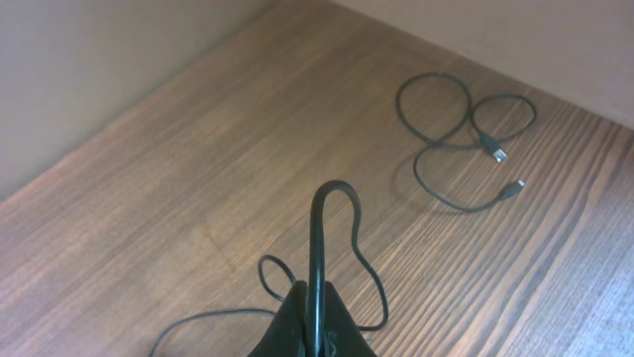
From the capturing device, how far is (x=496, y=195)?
40.4 centimetres

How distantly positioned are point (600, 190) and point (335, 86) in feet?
1.269

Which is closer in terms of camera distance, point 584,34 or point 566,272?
point 566,272

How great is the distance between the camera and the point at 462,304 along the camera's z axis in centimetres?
34.8

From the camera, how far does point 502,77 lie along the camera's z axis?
498 mm

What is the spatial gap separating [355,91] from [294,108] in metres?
0.102

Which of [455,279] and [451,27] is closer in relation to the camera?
[455,279]

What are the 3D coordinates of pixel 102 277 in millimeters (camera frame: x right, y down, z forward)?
(-280, 132, 422)

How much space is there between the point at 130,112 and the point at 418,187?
0.511 metres

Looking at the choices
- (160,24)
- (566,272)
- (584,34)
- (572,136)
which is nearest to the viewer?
(566,272)

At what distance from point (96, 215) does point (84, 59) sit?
24.4 centimetres

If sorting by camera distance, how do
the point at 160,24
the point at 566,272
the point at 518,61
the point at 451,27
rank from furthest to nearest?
the point at 160,24
the point at 451,27
the point at 518,61
the point at 566,272

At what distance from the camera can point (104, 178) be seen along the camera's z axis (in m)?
0.507

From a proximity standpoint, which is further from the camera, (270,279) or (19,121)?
(19,121)

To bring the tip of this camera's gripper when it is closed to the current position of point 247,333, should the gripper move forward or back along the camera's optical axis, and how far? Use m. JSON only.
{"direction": "forward", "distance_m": 0.268}

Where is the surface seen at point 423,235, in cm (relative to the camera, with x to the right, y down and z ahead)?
(13.4, 7.0, 39.2)

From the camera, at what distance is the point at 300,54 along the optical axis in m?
0.590

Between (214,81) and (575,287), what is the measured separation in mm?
599

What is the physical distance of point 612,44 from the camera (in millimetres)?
378

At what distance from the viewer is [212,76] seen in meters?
0.592

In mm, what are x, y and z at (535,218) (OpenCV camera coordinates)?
(267, 49, 384)

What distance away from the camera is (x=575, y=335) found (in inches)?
12.66

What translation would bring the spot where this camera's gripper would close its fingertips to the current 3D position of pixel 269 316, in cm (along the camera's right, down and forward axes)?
(-5.0, 12.5, 27.4)

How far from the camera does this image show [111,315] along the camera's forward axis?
0.395 meters

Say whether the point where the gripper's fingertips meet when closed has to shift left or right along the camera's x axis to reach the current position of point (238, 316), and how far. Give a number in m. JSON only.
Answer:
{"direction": "left", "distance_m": 0.088}

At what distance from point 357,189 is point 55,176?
491 mm

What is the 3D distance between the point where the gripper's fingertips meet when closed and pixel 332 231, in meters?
0.319
